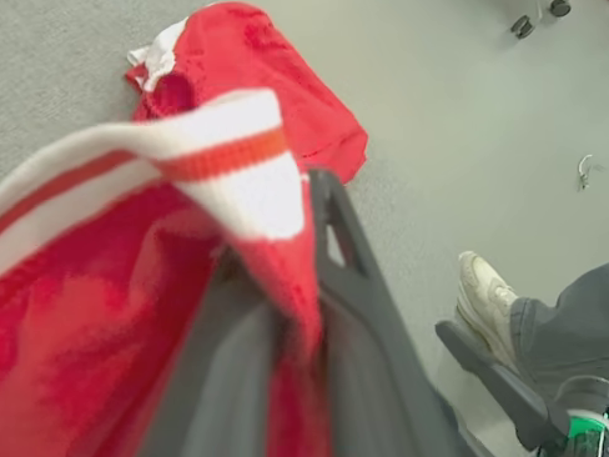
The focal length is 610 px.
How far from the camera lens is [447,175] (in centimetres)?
129.8

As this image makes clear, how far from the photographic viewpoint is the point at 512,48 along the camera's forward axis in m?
1.772

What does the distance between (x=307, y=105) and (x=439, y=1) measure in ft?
4.481

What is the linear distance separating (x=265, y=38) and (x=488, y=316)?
72.0cm

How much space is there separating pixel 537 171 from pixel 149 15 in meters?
1.261

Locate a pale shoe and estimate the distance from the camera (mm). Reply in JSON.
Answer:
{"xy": [483, 315], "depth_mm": 1042}

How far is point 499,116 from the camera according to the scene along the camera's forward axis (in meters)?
1.541

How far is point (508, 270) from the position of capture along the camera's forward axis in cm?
126.0

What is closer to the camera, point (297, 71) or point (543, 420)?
point (543, 420)

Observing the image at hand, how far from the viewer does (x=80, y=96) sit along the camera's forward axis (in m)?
0.377

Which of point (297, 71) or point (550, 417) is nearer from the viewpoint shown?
point (550, 417)

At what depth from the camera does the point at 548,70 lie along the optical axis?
1.837 metres

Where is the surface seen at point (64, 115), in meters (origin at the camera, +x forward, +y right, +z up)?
(0.364, -0.147, 0.069)

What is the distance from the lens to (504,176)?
1421 millimetres

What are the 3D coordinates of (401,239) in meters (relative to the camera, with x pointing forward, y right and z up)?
(0.522, 0.080, -0.009)

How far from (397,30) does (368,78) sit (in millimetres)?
245

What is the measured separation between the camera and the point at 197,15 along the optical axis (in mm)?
414
